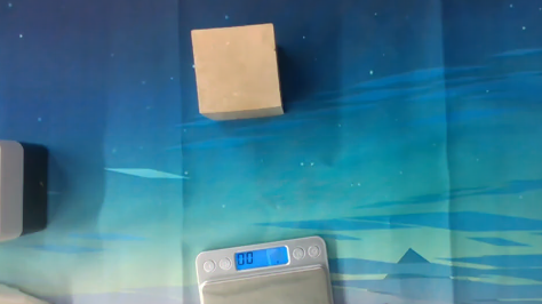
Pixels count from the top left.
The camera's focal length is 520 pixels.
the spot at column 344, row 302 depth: 42.0 cm
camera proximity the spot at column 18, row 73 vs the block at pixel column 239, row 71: The block at pixel column 239, row 71
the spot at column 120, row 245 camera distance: 43.2 cm
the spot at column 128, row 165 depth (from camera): 43.5 cm
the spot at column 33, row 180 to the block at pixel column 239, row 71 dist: 19.0 cm
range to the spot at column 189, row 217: 43.0 cm
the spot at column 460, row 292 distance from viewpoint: 41.5 cm
